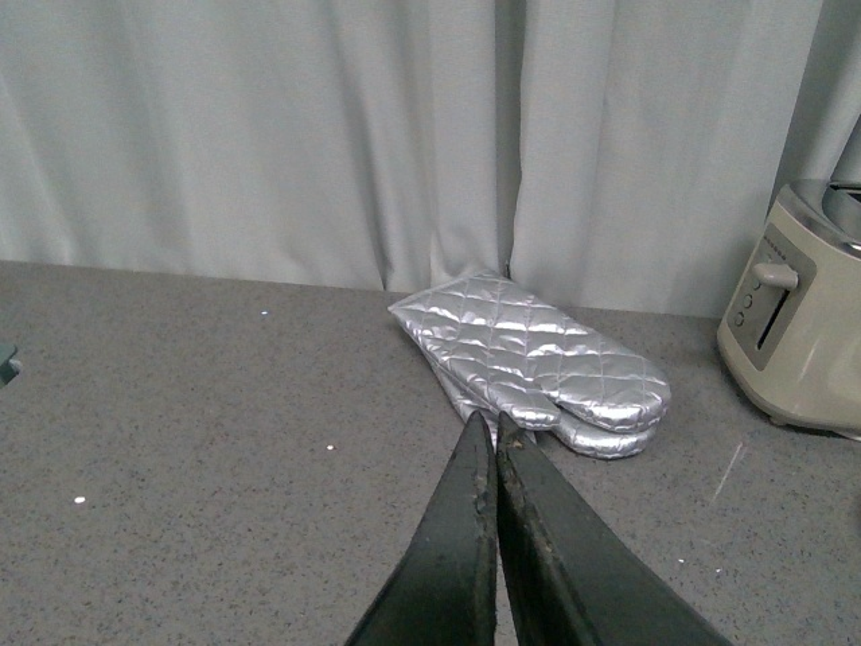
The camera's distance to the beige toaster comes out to 17.7 inches.
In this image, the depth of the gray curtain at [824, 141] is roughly 20.4 inches.
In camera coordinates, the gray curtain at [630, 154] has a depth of 21.3 inches.
